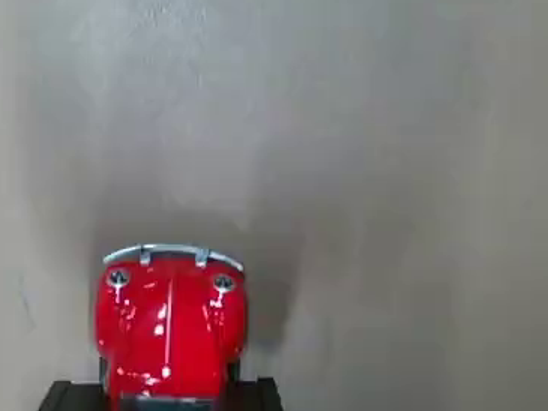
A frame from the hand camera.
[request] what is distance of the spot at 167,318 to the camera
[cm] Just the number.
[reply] 14.1
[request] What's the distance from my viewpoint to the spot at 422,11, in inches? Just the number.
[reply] 7.3
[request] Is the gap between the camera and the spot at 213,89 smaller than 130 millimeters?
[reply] no
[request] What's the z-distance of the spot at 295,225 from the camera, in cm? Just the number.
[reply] 19.0
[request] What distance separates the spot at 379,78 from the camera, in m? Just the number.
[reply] 0.186
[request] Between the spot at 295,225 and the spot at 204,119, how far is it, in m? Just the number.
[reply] 0.045
